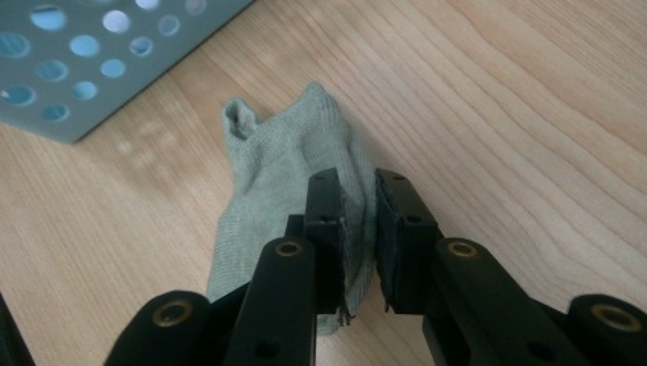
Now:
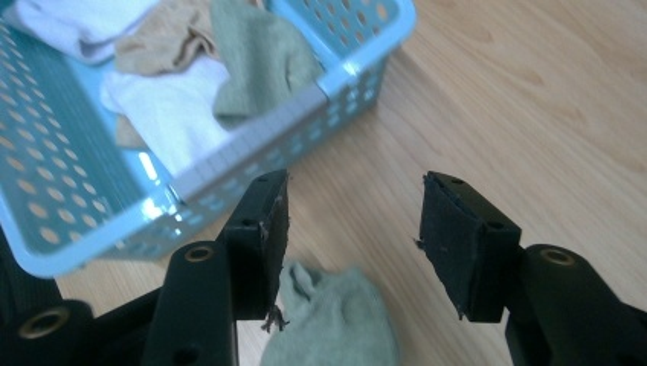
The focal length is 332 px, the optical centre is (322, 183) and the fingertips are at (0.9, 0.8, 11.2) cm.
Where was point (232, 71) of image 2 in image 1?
out of view
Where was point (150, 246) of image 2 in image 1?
[53, 104]
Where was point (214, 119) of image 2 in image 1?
out of view
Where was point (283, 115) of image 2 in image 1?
out of view
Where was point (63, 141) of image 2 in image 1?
out of view
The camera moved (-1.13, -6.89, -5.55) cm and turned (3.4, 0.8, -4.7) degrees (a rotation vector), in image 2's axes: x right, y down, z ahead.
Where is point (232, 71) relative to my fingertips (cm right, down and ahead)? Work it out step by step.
In image 1: out of view, so can't triangulate
Depth by eye ~ 20.0 cm
Right of the camera = (x - centre x) * depth / focal length = (232 - 322) * 20.0 / 332 = -5.4 cm
Down from the camera = (y - centre y) * depth / focal length = (71 - 183) * 20.0 / 332 = -6.7 cm
Offset = (right, down, depth) - fingertips = (-5.4, -6.7, 20.0) - (0.9, 0.8, 11.2) = (-6.3, -7.5, 8.8) cm
Between the fingers? no
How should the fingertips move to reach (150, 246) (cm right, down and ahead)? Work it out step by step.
In image 1: (53, 104)
Lens distortion: small
Without the rotation = (53, 104) rotated by (-3.4, -0.8, 4.7) degrees = (56, 102)
Shift in y = 102 - 246 = -144 px
Pixels from centre = 102 - 183 = -81 px
Depth = (focal length * move down - pixels from centre * move ahead) / shift = (332 * (-6.89) - (-81) * (-5.55)) / (-144) = (-2287.48 - 449.55) / (-144) = -2737.03 / (-144) = 19.0 cm
Right of the camera = (x - centre x) * depth / focal length = (150 - 322) * 19.0 / 332 = -9.8 cm
Down from the camera = (y - centre y) * depth / focal length = (246 - 183) * 19.0 / 332 = 3.6 cm
Offset = (right, down, depth) - fingertips = (-9.8, 3.6, 19.0) - (0.9, 0.8, 11.2) = (-10.7, 2.8, 7.8) cm
Between the fingers? no
